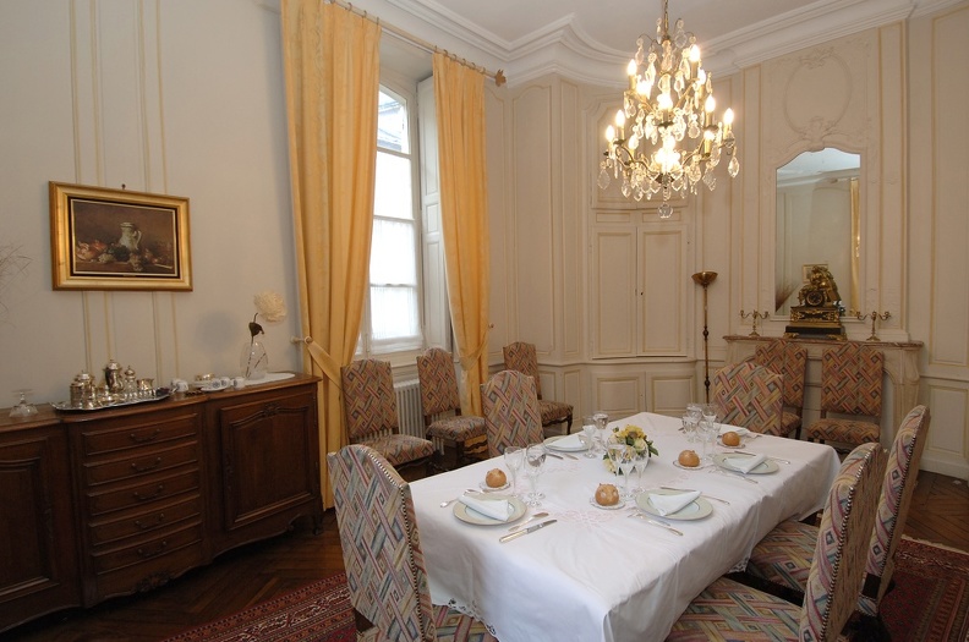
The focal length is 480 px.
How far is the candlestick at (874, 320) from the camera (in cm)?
407.1
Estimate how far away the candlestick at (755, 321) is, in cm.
472.2
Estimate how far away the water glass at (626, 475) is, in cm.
187.2
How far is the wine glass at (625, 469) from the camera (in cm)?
187.2
